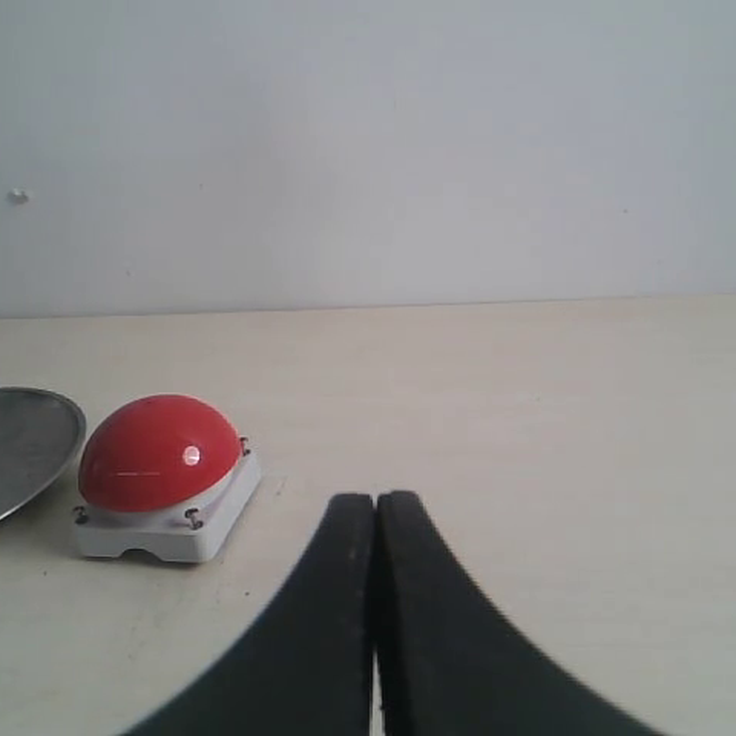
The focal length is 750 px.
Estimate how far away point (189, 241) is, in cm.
72.5
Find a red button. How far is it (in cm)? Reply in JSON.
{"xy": [160, 454], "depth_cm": 40.5}
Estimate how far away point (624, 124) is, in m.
0.603
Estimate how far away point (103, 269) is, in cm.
75.7
